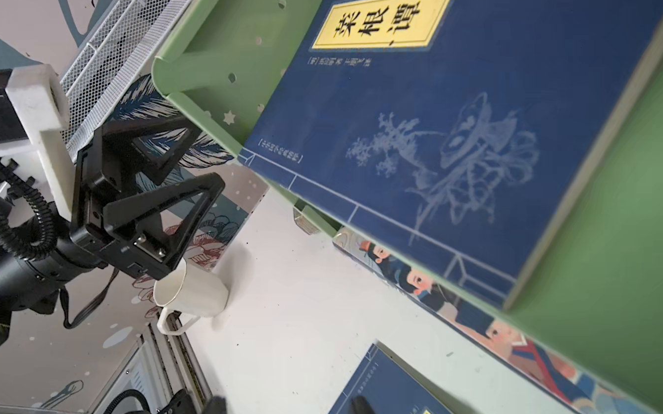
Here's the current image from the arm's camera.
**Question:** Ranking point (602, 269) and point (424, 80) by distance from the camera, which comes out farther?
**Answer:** point (424, 80)

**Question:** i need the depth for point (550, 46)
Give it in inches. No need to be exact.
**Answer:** 5

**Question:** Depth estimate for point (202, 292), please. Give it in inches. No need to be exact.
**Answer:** 21

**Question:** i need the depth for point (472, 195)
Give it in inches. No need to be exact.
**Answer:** 5

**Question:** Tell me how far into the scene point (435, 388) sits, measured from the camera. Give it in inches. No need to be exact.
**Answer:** 14

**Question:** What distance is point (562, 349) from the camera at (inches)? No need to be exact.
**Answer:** 4

